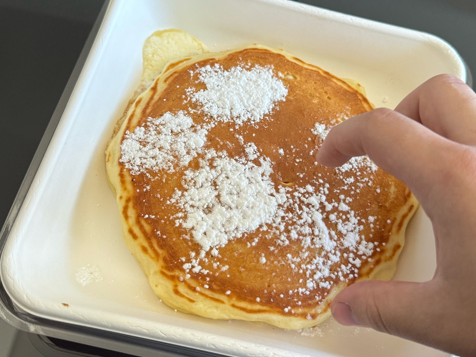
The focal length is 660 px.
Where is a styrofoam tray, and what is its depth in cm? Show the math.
Position in the image: (88, 205)
Endpoints: (100, 328), (331, 12)
Apparent size = sqrt((331 - 100)^2 + (328 - 12)^2) = 391 px
Real size: about 19.9 cm
Distance = focal length * real size / apparent size = 660 * 19.9 / 391 = 33.6 cm
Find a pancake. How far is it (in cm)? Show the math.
Position in the image: (252, 190)
Endpoints: (138, 98), (388, 278)
Apparent size = sqrt((388 - 138)^2 + (278 - 98)^2) = 308 px
Real size: about 15.9 cm
Distance = focal length * real size / apparent size = 660 * 15.9 / 308 = 34.1 cm
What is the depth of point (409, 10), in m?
0.442
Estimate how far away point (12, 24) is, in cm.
38.9
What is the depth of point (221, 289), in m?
0.322
